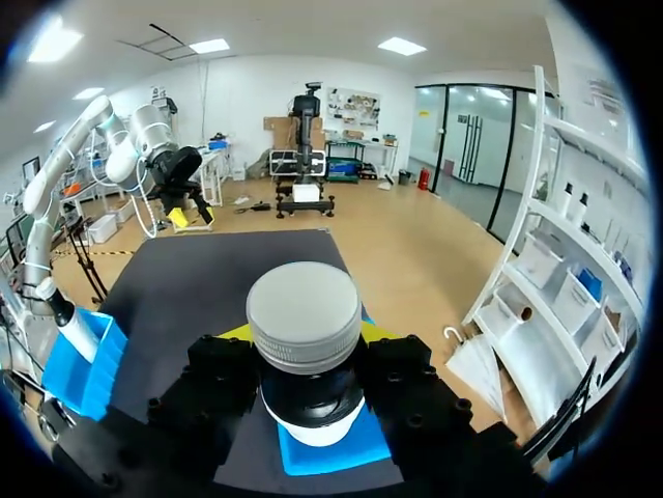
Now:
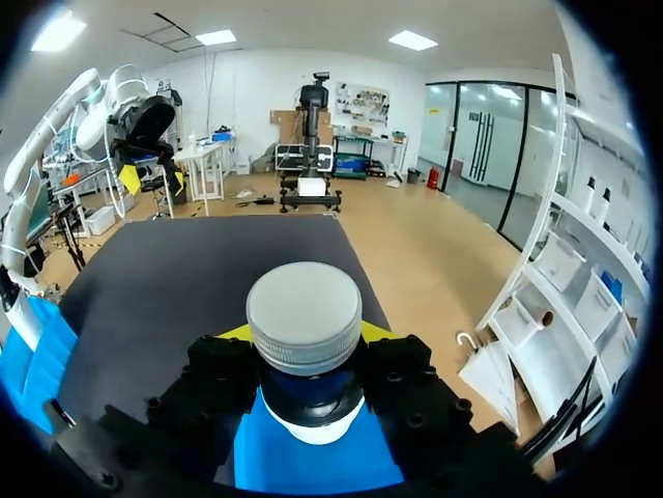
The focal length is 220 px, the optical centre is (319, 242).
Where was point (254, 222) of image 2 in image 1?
[263, 238]
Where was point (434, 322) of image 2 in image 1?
[422, 317]
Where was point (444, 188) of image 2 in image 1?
[435, 188]
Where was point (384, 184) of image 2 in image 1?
[376, 186]
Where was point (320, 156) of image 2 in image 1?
[313, 161]
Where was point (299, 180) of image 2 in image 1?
[294, 186]
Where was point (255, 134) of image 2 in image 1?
[249, 140]
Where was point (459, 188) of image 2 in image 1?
[450, 187]
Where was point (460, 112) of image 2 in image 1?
[449, 114]
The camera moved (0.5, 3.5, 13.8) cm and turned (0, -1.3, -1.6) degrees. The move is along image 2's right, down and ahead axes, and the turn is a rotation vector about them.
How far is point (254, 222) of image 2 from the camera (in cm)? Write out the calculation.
Same point in image 1: (263, 238)
Lens distortion: small
With the camera's turn undone = (263, 238) rotated by (0, 1.3, 1.6) degrees = (268, 237)
Disparity in y = 237 - 222 = 15 px
Pixels from centre = 237 - 242 = -5 px
Depth = (focal length × move down - pixels from centre × move ahead) / disparity = (220 × 3.5 - (-5) × 13.8) / 15 = (770 - (-69)) / 15 = 839 / 15 = 55.9 cm
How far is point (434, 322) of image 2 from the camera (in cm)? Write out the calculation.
Same point in image 1: (422, 317)
Lens distortion: too large to triangulate
Depth ≈ 120.4 cm
